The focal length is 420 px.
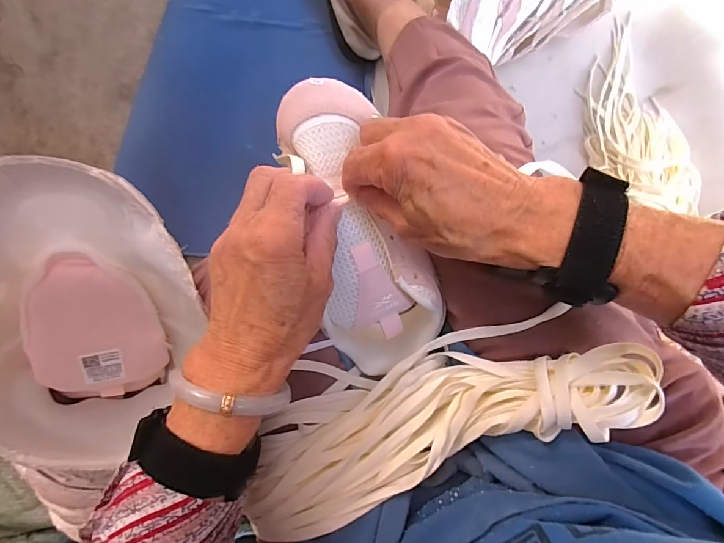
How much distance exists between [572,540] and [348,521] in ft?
0.468

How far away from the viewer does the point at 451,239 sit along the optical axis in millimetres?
214

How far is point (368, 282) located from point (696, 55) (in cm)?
59.5

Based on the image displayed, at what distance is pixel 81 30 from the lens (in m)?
0.651

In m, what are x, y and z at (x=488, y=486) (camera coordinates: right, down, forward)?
(0.095, 0.161, 0.312)

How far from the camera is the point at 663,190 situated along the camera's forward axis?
55.1 centimetres

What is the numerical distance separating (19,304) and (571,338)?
1.140ft

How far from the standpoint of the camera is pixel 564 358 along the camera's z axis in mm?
267

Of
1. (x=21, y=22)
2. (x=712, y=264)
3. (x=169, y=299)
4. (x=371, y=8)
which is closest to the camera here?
(x=712, y=264)

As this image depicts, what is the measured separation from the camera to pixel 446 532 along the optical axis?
275 mm

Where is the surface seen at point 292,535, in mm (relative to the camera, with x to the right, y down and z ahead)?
(-48, 184, 294)

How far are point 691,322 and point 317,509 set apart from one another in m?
0.250

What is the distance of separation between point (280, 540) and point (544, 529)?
180 millimetres

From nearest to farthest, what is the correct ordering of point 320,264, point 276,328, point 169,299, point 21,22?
point 276,328, point 320,264, point 169,299, point 21,22

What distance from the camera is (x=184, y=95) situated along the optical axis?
0.616 metres

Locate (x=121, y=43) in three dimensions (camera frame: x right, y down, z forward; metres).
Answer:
(-0.366, -0.346, 0.649)

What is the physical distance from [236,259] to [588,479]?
267 millimetres

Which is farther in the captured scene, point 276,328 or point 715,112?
point 715,112

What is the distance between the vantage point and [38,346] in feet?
0.908

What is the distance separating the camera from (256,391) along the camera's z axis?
22.3cm

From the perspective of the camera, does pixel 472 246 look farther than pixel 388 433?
No

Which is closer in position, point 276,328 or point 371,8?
point 276,328

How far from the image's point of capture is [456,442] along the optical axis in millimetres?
310
